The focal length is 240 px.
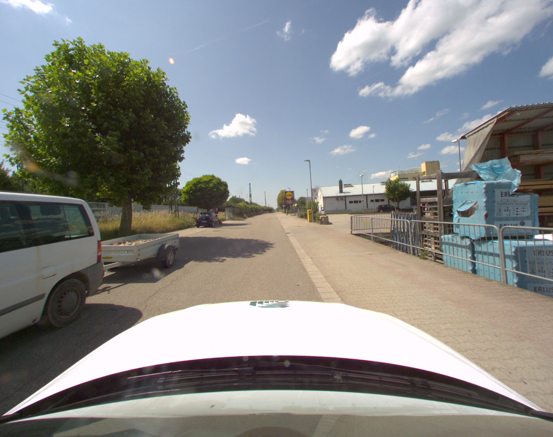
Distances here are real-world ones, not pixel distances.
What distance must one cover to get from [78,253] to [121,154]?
751 cm

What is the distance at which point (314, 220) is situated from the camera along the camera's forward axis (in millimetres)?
25096

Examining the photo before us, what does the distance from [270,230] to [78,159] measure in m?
12.2

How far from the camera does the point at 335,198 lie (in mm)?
59699

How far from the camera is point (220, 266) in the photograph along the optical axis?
21.7ft

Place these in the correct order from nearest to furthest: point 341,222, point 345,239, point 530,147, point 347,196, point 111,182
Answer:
point 111,182 → point 345,239 → point 530,147 → point 341,222 → point 347,196

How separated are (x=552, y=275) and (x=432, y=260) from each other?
209 cm

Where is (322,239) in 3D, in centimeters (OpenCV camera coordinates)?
(212, 97, 1147)

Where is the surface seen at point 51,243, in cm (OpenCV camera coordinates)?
(-293, 32, 301)

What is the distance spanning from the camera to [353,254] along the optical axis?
7.66 metres

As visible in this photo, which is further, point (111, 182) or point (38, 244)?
point (111, 182)

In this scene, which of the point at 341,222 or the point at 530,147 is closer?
the point at 530,147

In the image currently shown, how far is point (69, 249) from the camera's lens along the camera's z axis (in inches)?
130

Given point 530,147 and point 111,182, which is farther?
point 530,147

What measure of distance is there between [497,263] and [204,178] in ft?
83.6

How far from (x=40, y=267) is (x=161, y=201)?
11315 millimetres

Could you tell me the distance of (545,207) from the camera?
11197 mm

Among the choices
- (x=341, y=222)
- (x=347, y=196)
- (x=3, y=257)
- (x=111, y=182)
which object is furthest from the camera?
(x=347, y=196)

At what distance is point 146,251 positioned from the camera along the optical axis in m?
6.04

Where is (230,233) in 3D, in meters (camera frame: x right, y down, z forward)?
(-3.19, 0.99, 16.62)

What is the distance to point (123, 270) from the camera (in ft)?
15.0

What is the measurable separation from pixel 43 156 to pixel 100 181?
7.89ft

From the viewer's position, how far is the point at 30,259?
275 centimetres
